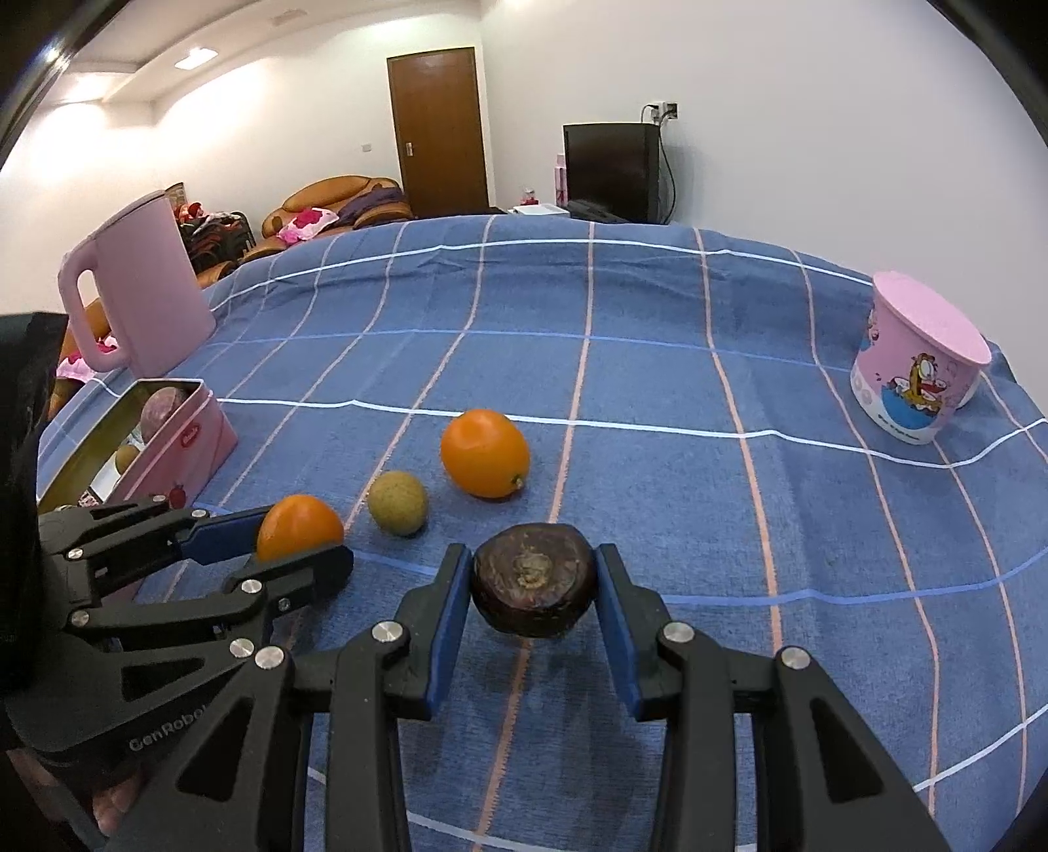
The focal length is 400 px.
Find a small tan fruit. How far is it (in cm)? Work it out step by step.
Pixel: (398, 503)
Edge pixels: (397, 470), (397, 537)
Size in the image = 537 − 470 = 67 px
Real size ≈ 2.7 cm
Depth = focal length × real size ÷ size in the image = 400 × 2.7 ÷ 67 = 16.1 cm
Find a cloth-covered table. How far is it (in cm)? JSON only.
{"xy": [655, 328], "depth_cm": 27.0}
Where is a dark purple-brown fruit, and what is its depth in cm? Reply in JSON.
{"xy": [534, 580], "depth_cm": 10.5}
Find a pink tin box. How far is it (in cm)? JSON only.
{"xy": [190, 440], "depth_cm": 17.7}
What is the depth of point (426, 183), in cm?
341.9
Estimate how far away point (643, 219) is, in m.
1.321
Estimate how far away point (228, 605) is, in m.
0.085
